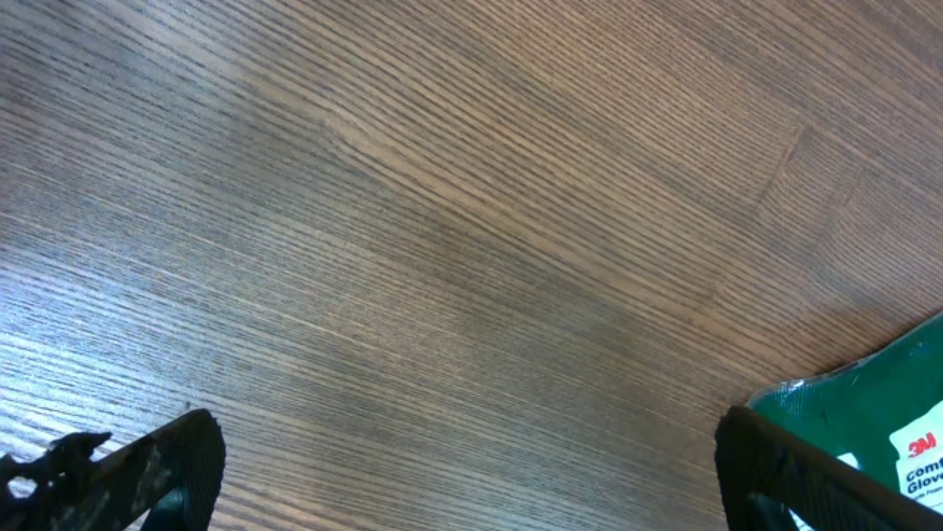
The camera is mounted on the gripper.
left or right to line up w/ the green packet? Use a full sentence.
For alignment with the green packet, the direction of travel is right.
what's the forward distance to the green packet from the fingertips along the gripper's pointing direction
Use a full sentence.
The forward distance from the fingertips along the gripper's pointing direction to the green packet is 9.3 cm.
